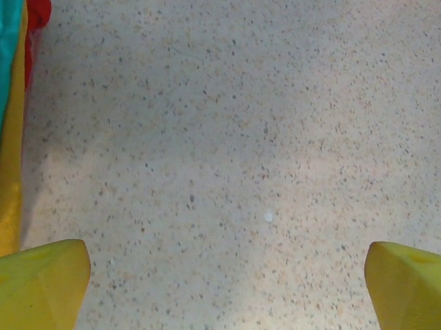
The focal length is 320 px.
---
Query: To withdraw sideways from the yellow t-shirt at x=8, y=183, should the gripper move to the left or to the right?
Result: right
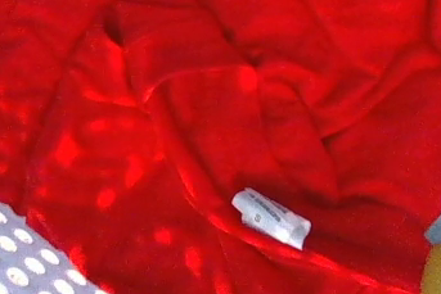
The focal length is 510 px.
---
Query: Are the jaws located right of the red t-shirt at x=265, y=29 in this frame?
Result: No.
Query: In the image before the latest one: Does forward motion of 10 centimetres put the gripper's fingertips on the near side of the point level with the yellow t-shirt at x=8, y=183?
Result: No.
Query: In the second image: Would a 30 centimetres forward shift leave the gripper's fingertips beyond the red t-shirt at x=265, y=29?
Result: Yes.
